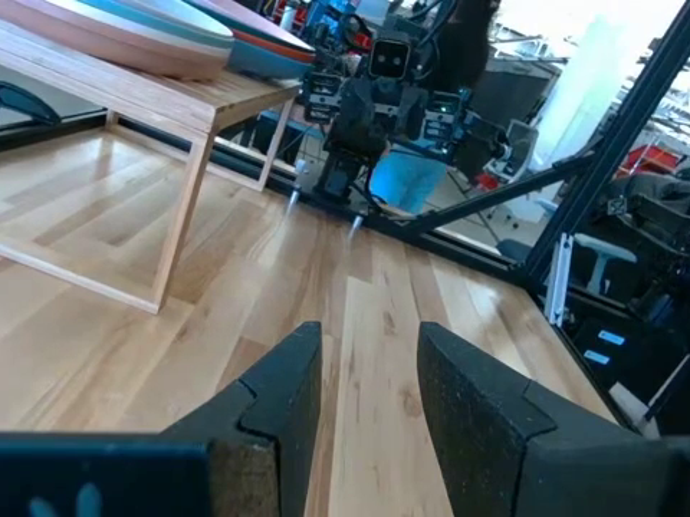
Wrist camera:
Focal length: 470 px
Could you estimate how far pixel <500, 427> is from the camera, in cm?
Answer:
About 6.7 cm
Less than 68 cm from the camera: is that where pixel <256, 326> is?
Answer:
Yes
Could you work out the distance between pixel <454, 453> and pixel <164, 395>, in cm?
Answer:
About 25.5 cm
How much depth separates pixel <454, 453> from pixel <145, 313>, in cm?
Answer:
About 27.3 cm
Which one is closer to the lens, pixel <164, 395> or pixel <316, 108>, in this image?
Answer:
Pixel <164, 395>
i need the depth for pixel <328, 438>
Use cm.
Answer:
About 31.5 cm
